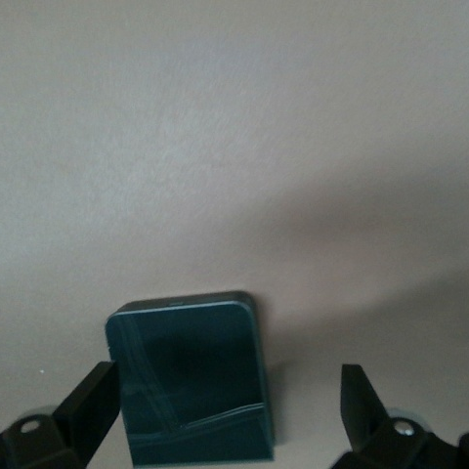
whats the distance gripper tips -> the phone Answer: 26 mm.
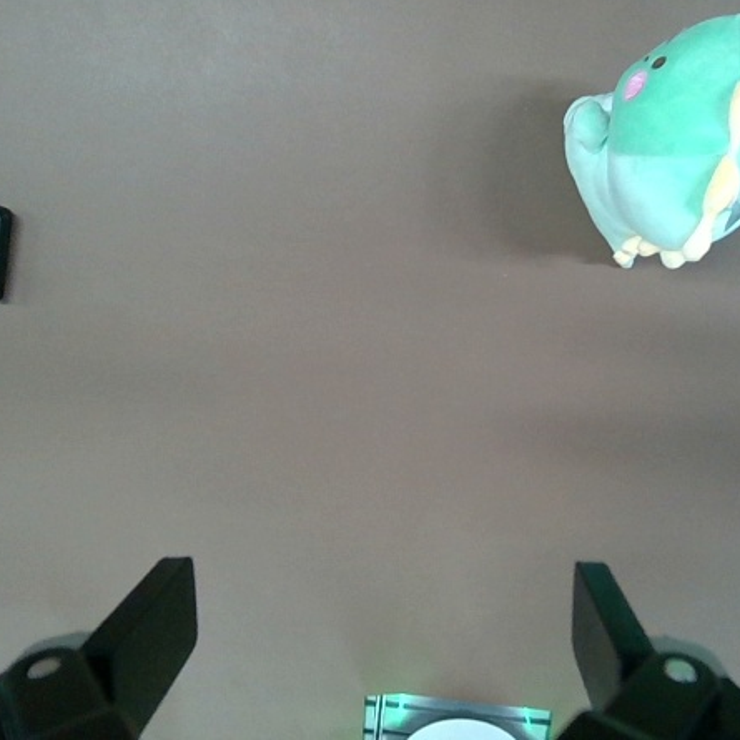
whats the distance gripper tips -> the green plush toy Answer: 281 mm.
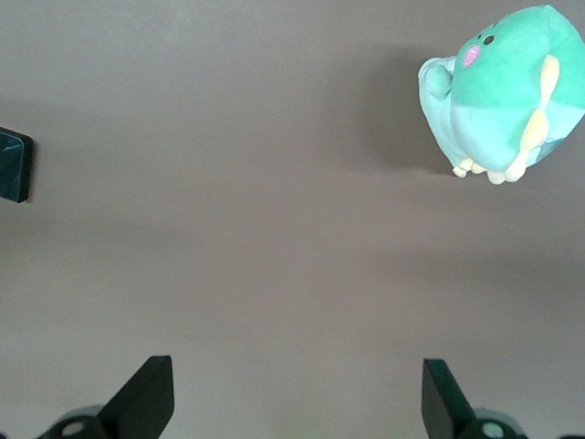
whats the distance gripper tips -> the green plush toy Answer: 249 mm.
